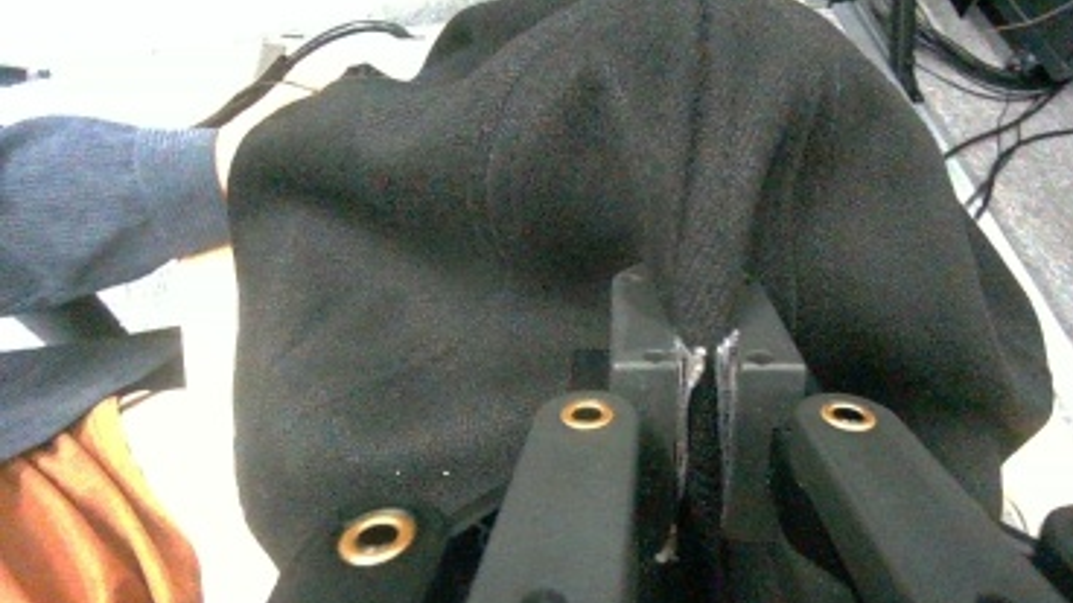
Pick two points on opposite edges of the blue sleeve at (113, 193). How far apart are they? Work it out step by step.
Physical size ≈ 10.8 cm
Endpoints: (113, 123), (113, 284)
Size in the image = 284 - 123 = 161 px
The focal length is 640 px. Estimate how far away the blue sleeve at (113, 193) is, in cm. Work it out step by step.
Distance = focal length × physical size / size in the image = 640 × 10.8 / 161 = 42.9 cm
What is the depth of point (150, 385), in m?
0.485
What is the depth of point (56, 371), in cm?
46.2
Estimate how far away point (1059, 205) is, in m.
1.309
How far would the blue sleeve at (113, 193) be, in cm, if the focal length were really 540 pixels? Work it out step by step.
Distance = focal length × physical size / size in the image = 540 × 10.8 / 161 = 36.2 cm
